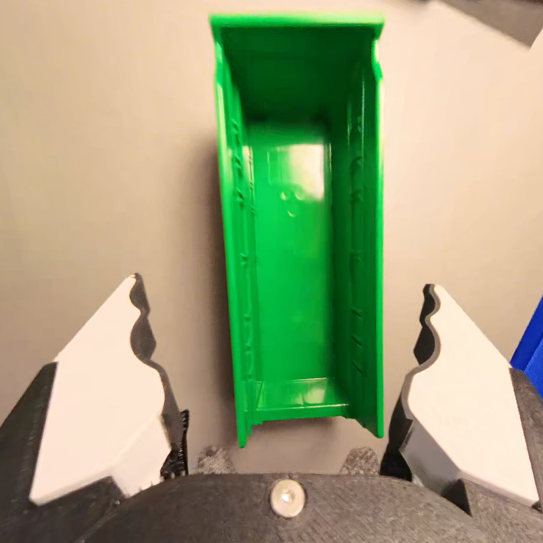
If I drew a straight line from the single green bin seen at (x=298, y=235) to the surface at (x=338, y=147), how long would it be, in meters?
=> About 0.085 meters.
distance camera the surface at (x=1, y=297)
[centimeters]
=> About 30.1 centimeters.
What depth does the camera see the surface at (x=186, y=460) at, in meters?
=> About 0.304 meters.
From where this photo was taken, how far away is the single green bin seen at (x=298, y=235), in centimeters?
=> About 29.1 centimeters.
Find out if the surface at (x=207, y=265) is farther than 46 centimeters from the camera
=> Nope.
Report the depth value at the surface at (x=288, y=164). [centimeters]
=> About 28.8 centimeters.
